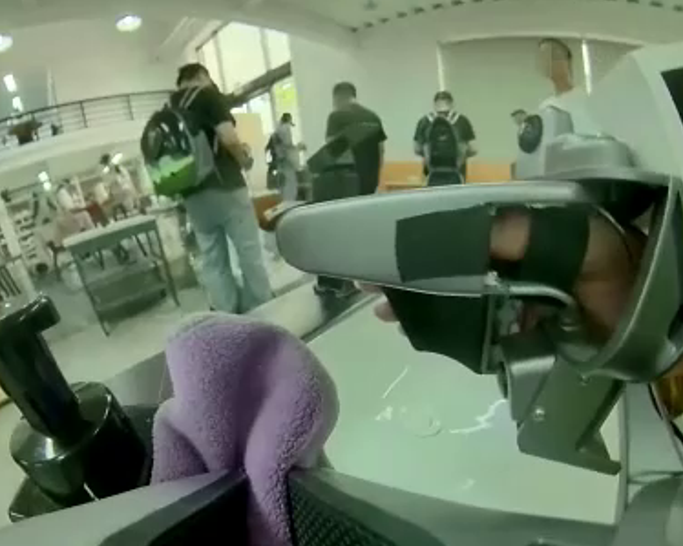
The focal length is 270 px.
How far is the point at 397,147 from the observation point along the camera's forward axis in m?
4.026

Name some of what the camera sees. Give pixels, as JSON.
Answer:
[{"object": "black pump soap dispenser", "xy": [41, 400]}, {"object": "purple cloth", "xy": [249, 397]}]

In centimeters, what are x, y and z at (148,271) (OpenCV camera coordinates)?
(-171.1, -8.6, 212.3)

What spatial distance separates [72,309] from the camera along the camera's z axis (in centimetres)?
159.1

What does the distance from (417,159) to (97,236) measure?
3.854 meters

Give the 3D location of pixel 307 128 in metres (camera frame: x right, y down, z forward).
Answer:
(-0.475, -2.510, 4.722)

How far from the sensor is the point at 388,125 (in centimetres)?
398.7

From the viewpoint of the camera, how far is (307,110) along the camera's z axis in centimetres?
461.3

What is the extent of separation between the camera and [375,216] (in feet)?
0.311

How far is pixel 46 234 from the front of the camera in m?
1.965

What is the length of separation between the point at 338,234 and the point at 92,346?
230.6cm

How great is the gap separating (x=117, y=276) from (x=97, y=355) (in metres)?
0.809

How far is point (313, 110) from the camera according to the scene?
455.2cm

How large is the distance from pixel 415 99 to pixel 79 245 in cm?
417.9

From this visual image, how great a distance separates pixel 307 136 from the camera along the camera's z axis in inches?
187.87
